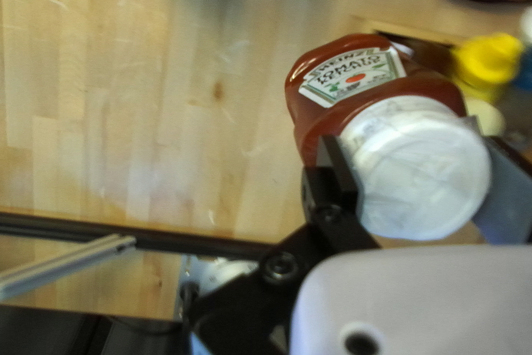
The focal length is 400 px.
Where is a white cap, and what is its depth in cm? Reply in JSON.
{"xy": [419, 154], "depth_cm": 13.8}
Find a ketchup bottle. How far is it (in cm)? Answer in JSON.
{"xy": [365, 96], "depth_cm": 16.4}
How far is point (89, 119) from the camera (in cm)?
46.3
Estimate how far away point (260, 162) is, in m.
0.495
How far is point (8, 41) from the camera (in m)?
0.424
